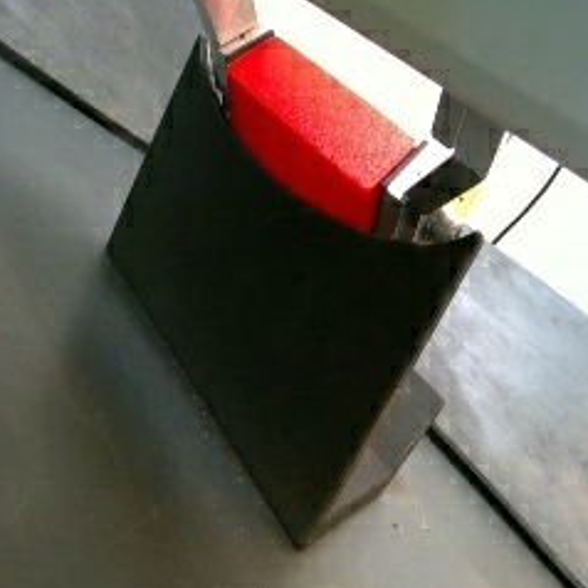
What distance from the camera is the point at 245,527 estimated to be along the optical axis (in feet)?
0.31

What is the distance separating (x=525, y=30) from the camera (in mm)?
79

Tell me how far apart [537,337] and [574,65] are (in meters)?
0.33

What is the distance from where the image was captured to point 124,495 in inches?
3.02

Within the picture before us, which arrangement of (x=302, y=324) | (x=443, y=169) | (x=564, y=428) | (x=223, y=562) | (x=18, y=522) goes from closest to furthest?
(x=18, y=522)
(x=223, y=562)
(x=302, y=324)
(x=443, y=169)
(x=564, y=428)

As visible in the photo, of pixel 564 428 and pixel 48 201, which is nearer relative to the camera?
pixel 48 201

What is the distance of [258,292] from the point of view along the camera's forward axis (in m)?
0.12

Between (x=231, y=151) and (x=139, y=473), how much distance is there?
0.268 ft

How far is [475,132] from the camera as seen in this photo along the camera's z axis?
120mm

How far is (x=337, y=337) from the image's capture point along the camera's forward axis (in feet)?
0.34

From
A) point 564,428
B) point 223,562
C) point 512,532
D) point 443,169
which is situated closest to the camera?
point 223,562

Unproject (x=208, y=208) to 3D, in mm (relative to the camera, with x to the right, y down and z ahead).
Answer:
(-30, -22, 133)

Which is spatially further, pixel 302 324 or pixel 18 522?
pixel 302 324

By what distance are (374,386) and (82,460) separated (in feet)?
0.22

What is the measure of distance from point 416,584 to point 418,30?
0.408 feet

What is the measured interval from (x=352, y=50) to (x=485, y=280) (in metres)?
0.44

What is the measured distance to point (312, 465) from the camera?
4.08 inches

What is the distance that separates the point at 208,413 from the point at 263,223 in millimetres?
48

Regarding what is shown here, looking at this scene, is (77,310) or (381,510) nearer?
(77,310)

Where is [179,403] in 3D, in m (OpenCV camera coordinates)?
(-0.034, 0.024, 0.113)

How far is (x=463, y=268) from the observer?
0.09 metres

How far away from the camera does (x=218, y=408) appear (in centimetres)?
12.1

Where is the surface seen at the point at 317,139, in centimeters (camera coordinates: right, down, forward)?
(0.9, -4.5, 15.1)
